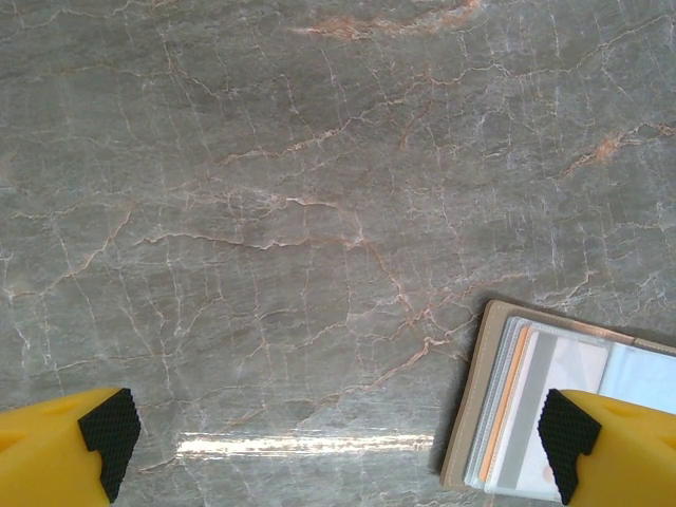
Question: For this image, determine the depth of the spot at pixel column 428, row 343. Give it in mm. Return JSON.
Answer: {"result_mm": 219}

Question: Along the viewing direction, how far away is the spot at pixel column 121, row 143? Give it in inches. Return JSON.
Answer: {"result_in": 7.0}

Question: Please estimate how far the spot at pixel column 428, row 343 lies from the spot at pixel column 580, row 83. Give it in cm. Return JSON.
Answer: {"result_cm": 16.7}

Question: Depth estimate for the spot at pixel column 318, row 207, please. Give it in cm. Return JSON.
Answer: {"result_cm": 20.0}

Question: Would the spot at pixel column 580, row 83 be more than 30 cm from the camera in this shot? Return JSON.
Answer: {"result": false}

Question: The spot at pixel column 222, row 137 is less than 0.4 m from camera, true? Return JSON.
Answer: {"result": true}

